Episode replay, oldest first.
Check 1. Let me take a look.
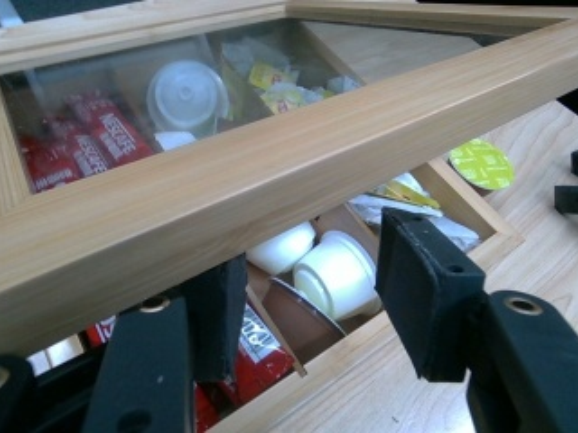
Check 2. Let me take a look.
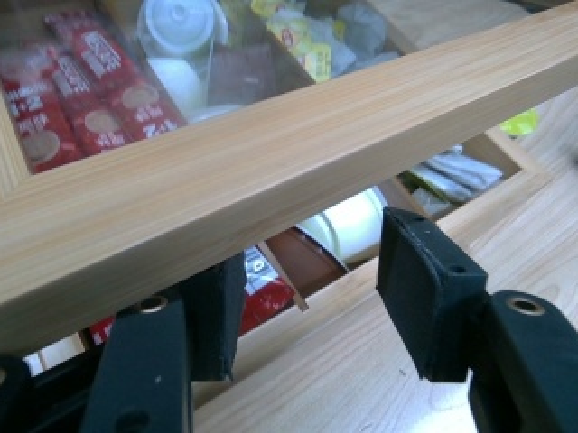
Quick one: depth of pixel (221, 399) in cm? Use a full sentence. The scene depth at pixel (221, 399) is 18.3 cm.
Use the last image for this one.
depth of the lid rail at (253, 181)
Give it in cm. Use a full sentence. The range from the camera to the lid rail at (253, 181) is 7.5 cm.
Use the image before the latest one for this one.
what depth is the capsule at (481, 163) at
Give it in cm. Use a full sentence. The scene depth at the capsule at (481, 163) is 30.8 cm.
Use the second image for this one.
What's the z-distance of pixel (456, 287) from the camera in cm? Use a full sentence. From the lens, pixel (456, 287) is about 7.2 cm away.
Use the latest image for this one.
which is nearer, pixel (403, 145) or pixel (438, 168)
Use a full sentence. Checking pixel (403, 145) against pixel (438, 168), the one with less depth is pixel (403, 145).
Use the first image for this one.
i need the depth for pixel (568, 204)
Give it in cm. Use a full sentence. The scene depth at pixel (568, 204) is 33.4 cm.
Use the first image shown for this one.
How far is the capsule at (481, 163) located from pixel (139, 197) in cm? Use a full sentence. The Euclidean distance from the capsule at (481, 163) to pixel (139, 197) measures 29.7 cm.
